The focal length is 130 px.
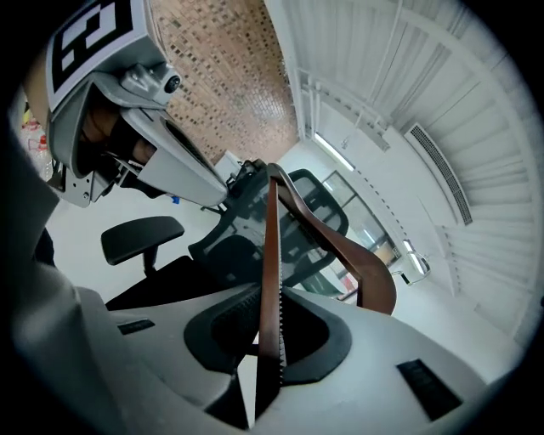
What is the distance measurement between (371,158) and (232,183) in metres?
4.882

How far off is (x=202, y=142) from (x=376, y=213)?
7896mm

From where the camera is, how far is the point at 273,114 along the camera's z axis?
379.4 centimetres

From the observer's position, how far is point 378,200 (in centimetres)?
506.1

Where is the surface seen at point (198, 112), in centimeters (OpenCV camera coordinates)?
(-158.8, -234.9, 229.3)

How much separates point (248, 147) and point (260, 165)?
68.95 inches

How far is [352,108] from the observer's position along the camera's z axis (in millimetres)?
2757

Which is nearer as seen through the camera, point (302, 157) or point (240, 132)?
point (240, 132)

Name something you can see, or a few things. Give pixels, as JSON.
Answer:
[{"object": "wooden hanger", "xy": [353, 263]}]

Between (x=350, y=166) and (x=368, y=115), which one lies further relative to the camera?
(x=350, y=166)

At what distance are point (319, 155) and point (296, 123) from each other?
83.26 inches

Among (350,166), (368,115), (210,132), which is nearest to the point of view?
(368,115)

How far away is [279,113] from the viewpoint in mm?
3916

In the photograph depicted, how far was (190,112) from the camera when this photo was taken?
2.170 meters

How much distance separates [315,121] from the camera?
4.302 metres

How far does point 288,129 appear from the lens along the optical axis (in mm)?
5031

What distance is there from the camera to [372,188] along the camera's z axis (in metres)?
5.038

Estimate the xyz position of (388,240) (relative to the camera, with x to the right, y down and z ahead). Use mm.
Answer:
(6432, 1312, 5412)
